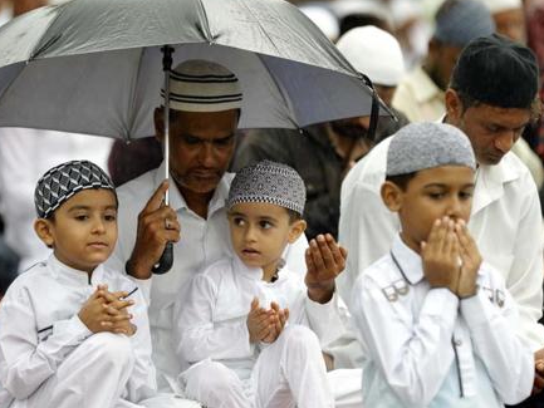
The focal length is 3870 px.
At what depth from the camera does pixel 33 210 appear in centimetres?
2522

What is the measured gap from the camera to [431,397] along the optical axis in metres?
11.1

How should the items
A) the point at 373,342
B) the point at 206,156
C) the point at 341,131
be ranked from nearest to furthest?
the point at 373,342 < the point at 206,156 < the point at 341,131

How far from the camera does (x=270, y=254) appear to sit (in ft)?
43.0

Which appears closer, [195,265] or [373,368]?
[373,368]

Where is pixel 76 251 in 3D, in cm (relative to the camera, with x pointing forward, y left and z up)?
(1250, 63, -15)

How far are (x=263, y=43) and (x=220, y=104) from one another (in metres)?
0.95

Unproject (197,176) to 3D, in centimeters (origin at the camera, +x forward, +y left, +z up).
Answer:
(1345, 26, 10)

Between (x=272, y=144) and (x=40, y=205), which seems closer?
(x=40, y=205)

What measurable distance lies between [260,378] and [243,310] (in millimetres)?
275

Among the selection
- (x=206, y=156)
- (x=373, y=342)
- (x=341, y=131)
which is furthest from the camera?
(x=341, y=131)

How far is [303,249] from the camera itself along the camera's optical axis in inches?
550

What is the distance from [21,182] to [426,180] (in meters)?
13.5

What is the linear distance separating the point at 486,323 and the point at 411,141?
690 mm

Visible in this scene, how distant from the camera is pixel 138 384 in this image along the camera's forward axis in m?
12.8

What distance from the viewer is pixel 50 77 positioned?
14034 mm

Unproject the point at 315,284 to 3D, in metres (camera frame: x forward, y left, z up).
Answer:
(12.84, -0.15, -0.27)

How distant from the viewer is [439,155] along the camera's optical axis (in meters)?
11.4

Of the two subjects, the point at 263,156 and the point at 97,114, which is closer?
the point at 97,114

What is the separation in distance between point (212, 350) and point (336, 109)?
5.48 ft

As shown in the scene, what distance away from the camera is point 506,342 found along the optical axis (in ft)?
36.6

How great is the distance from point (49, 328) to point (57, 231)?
374 mm

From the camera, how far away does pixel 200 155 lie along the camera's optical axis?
13376mm
